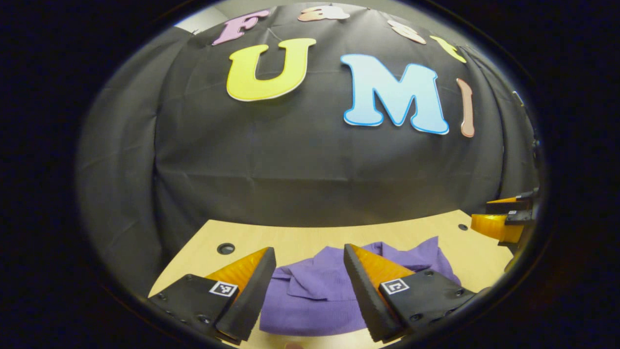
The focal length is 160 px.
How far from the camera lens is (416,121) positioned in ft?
1.368

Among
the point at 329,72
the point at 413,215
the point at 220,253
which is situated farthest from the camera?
the point at 413,215

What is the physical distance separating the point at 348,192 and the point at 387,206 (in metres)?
0.164

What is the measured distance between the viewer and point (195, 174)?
1.723ft

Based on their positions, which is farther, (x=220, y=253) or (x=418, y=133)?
(x=418, y=133)

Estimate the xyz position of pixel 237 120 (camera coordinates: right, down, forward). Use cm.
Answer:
(-24.9, -21.0, 47.0)

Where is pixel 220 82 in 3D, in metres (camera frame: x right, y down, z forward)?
(-0.354, -0.418, 0.446)

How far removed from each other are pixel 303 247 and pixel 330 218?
6.27 inches

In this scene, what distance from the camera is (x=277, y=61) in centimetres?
43.4

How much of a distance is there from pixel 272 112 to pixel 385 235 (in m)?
0.586

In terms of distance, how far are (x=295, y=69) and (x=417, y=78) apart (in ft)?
1.496

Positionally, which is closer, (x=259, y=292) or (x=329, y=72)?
(x=259, y=292)

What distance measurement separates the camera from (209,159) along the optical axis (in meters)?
0.504

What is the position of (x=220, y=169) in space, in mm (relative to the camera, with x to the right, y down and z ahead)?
(-324, -24, 507)

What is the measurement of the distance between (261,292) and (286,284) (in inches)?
9.39

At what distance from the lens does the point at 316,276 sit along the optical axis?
0.275 metres

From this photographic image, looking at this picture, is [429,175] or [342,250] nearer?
[342,250]

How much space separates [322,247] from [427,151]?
0.503m

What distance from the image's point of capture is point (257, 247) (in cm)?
38.5

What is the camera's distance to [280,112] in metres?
0.455

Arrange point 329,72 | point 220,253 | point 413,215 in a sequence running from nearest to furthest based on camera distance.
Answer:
point 220,253, point 329,72, point 413,215

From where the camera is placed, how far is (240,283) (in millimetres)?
68

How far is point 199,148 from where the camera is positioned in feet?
1.640
